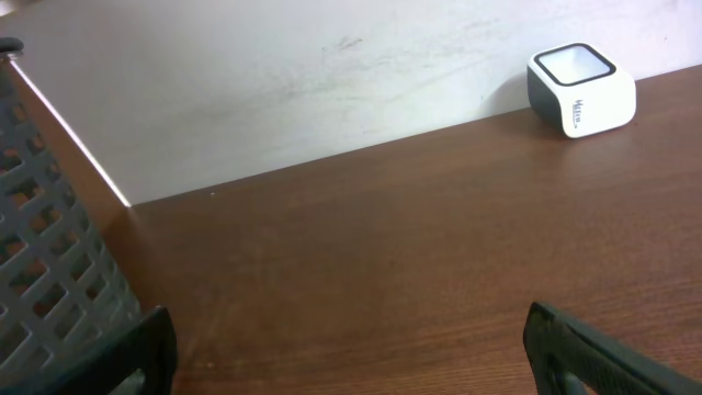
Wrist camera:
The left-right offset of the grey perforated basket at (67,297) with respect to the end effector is 21.6 centimeters left.
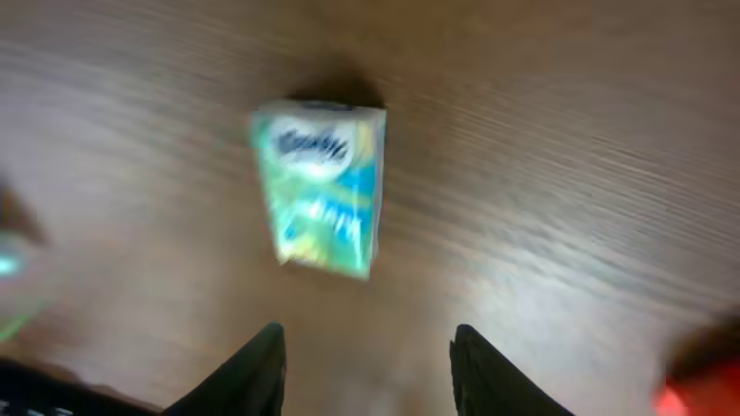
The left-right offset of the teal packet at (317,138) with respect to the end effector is 1.9 centimeters left.
